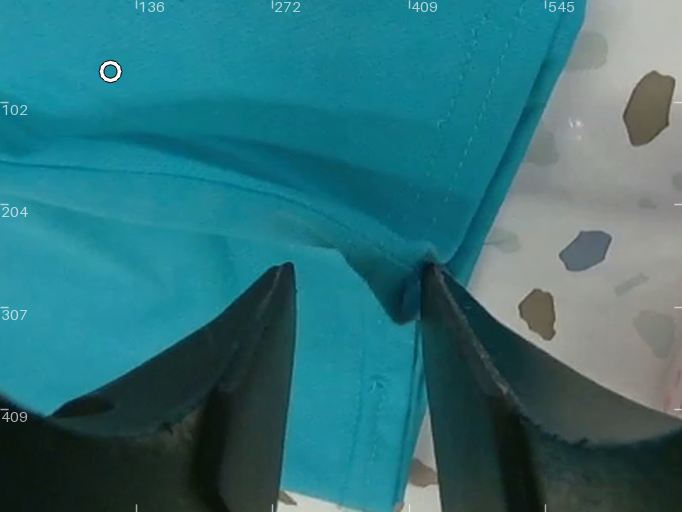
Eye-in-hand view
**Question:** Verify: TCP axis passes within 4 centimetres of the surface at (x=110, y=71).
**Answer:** No.

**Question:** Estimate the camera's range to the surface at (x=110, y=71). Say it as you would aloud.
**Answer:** Nineteen centimetres.

